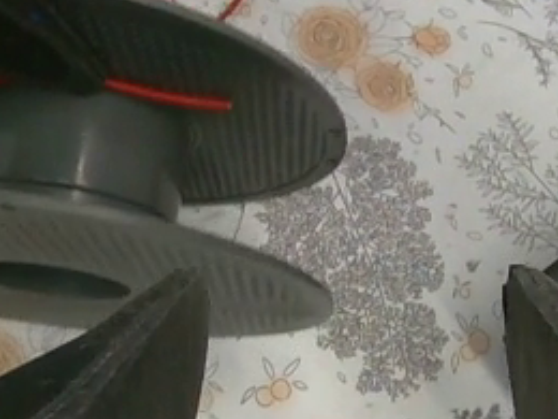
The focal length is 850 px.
**Question:** Can you tell how far the point at (518,310) is from the camera? Give it in cm. No need to be exact.
**Answer:** I'd say 14cm.

**Question:** What's the camera's distance to the point at (511,213)? Give it in cm. No need to be exact.
**Answer:** 42cm, roughly.

**Question:** At what distance from the camera does the point at (376,254) appear? Give it in cm. No need to be exact.
**Answer:** 41cm.

**Question:** Can you tell me whether the point at (134,46) or the point at (224,353) is closer to the camera?
**Answer:** Looks like the point at (134,46).

